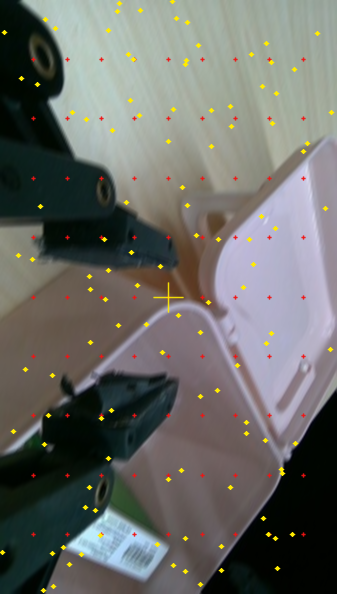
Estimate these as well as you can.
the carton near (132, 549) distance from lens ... 21.6 cm
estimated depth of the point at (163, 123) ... 24.4 cm
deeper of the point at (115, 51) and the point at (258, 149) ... The point at (258, 149)
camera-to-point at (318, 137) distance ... 35.8 cm
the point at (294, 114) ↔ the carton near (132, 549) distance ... 42.5 cm
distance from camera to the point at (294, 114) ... 32.4 cm
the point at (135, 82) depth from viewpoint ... 22.3 cm
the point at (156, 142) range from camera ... 24.5 cm
